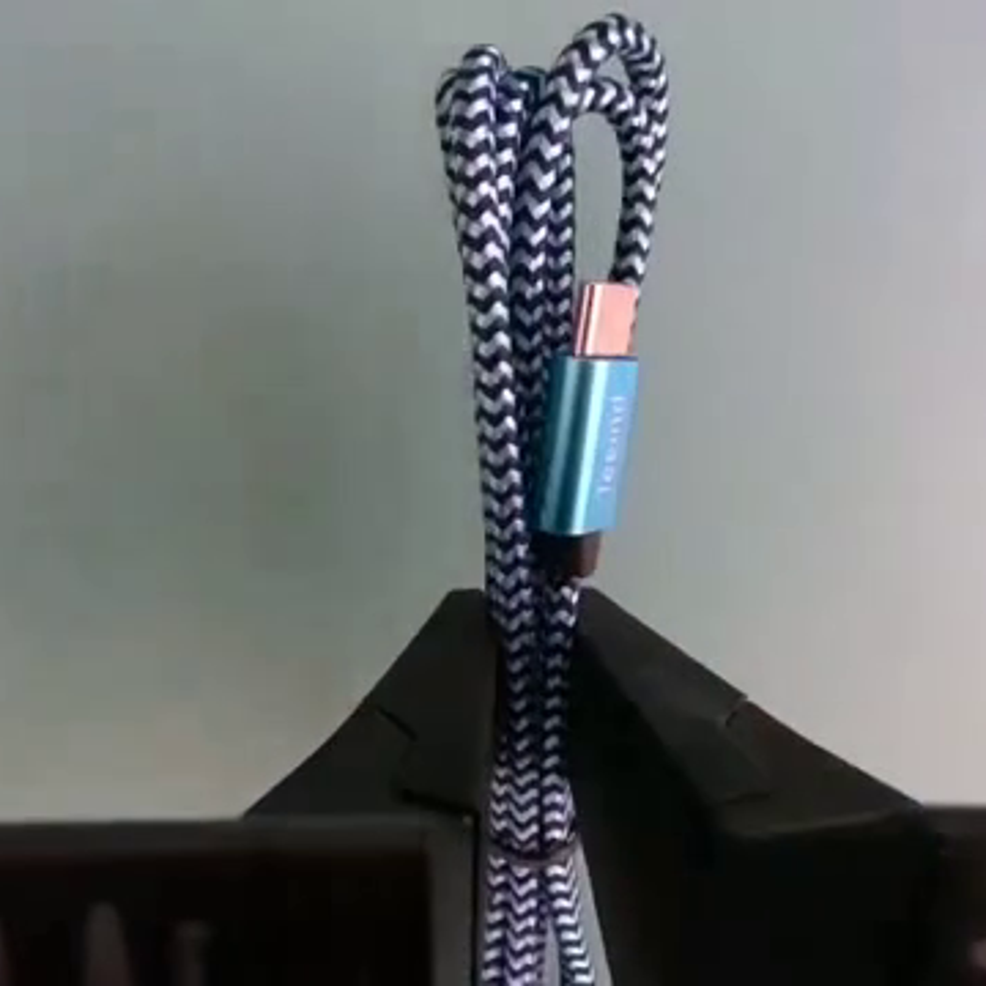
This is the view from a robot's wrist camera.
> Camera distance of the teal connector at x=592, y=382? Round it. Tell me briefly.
Estimated at 8 cm.
